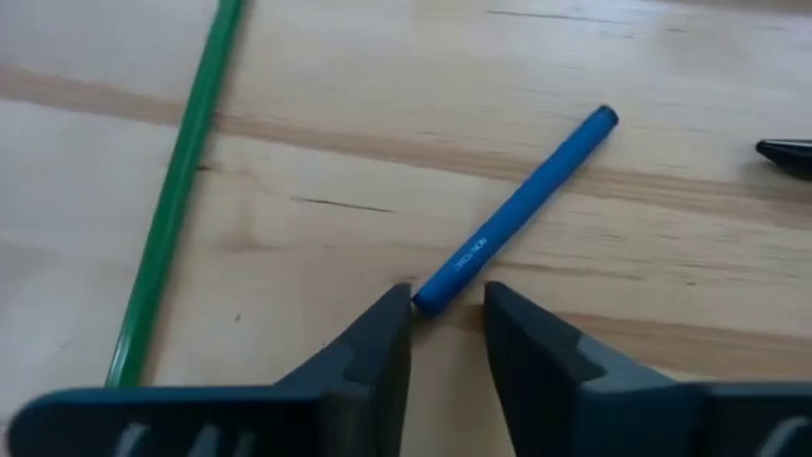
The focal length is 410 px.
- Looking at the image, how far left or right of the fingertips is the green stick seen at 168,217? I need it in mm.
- left 77 mm
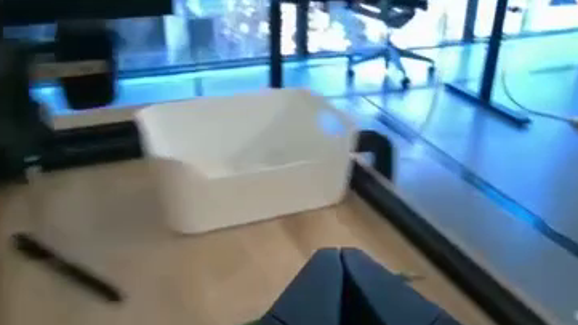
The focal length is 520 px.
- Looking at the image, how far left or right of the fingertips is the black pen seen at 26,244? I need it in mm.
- left 243 mm
